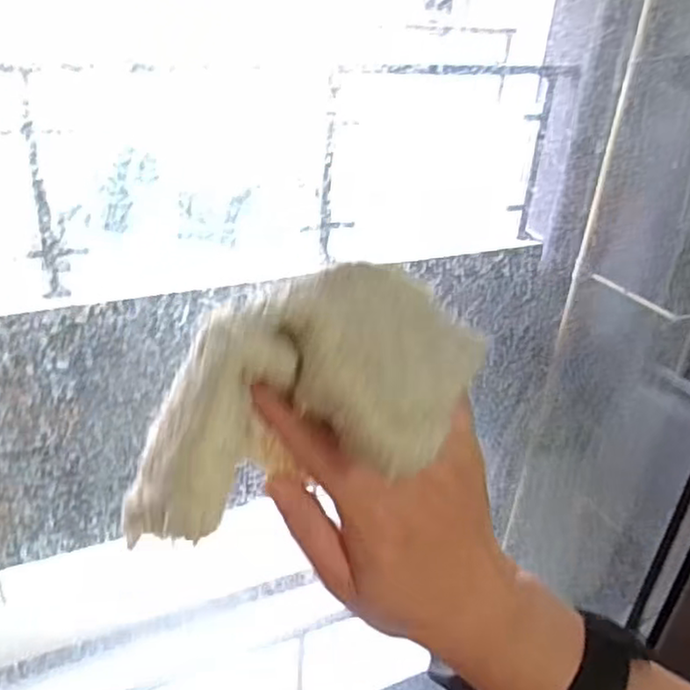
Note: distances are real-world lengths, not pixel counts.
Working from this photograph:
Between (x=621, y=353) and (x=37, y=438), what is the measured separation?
0.312 metres

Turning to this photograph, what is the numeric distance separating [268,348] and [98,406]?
9.0 cm

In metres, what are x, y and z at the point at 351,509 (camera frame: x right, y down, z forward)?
(0.003, 0.065, 0.263)

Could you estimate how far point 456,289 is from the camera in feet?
1.027

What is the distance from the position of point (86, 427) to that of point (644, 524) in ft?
1.432

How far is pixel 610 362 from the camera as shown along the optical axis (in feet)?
1.287

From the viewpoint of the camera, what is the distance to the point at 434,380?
0.241 metres

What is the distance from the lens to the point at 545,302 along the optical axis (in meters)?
0.344

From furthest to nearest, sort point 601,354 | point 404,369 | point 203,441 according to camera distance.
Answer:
point 601,354, point 404,369, point 203,441

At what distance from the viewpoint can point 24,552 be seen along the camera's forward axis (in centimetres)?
27.8

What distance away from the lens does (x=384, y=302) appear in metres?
0.234

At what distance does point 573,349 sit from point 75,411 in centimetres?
26.2

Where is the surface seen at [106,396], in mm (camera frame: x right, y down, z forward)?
(-93, 20, 261)

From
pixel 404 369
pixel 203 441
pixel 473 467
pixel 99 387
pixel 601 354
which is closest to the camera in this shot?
pixel 203 441

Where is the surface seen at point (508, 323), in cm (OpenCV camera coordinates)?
(8.3, -1.1, 34.0)

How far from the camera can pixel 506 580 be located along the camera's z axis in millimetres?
303

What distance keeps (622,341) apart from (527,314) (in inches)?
3.18

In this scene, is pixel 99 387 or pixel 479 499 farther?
pixel 479 499

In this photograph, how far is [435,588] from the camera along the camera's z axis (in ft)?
0.927

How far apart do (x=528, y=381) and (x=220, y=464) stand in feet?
0.709

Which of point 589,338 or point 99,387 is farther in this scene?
point 589,338

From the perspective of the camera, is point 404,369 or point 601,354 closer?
point 404,369

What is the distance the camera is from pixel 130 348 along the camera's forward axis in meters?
0.256
